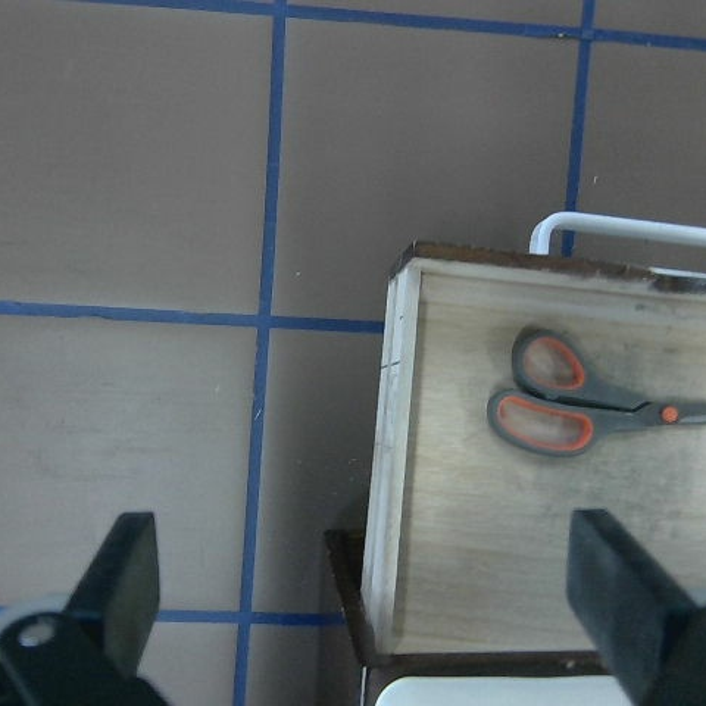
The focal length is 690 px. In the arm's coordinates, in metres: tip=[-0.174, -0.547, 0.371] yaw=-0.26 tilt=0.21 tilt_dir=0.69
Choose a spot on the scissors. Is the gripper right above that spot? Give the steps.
Scissors: pixel (568, 408)
Going straight down, the gripper lands at: (279, 384)
Gap right in the image ≈ 0.176 m
Gap up in the image ≈ -0.009 m
Image right, in the arm's axes = (cos(yaw), sin(yaw)) = (cos(-0.26), sin(-0.26)) = (0.966, -0.257)
Image up, in the arm's axes = (-sin(yaw), cos(yaw)) = (0.257, 0.966)
Move = gap right · image right + gap up · image up = 0.176 · (0.966, -0.257) + (-0.009) · (0.257, 0.966) = (0.168, -0.054) m
Target = tip + move = (-0.174, -0.547) + (0.168, -0.054) = (-0.006, -0.601) m
Distance to move = √(0.168² + (-0.054)²) = 0.176 m
Lined up (within 0.02 m)? 0.176 ≥ 0.02, so no
